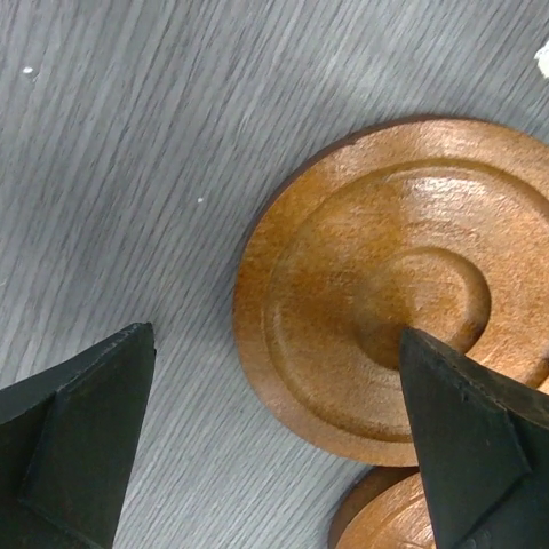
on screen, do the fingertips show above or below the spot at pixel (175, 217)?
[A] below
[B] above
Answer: [A] below
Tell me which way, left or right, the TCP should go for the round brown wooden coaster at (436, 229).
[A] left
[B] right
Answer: [B] right
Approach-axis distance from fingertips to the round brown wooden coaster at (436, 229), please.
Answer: 14 millimeters
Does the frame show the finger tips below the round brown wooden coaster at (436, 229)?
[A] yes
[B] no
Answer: [A] yes
